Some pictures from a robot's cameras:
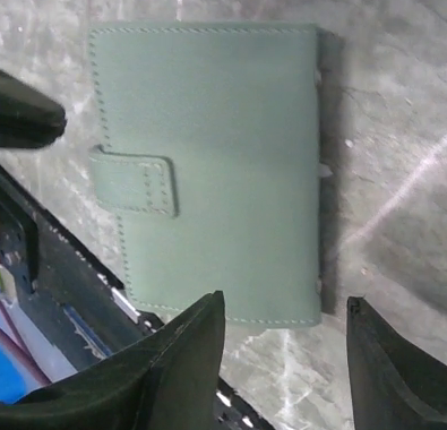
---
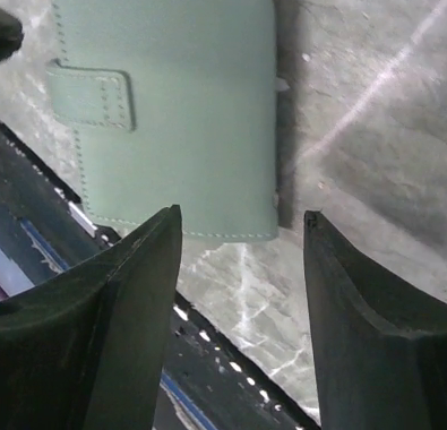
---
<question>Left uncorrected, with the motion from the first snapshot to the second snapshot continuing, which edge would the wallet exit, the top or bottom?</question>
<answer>top</answer>
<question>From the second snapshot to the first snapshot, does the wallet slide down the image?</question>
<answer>yes</answer>
